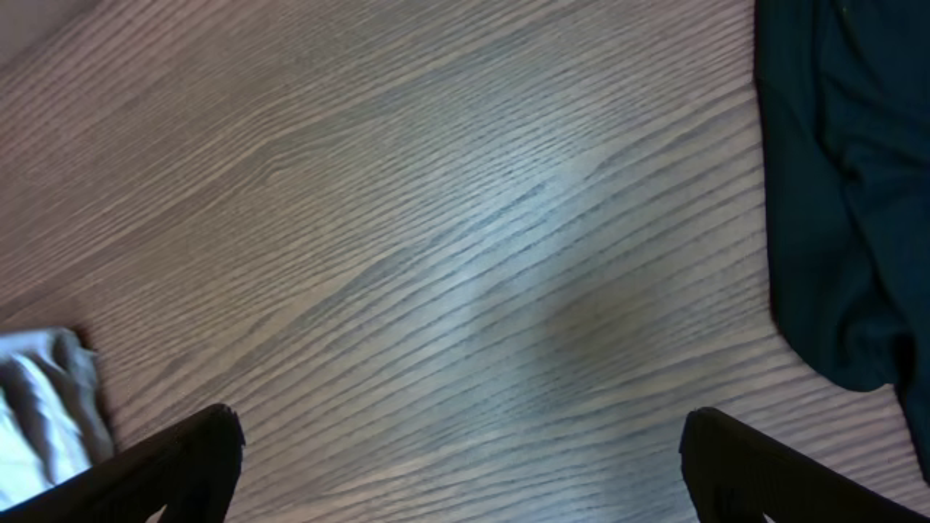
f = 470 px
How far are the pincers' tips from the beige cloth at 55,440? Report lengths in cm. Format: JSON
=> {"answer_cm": 37.7}
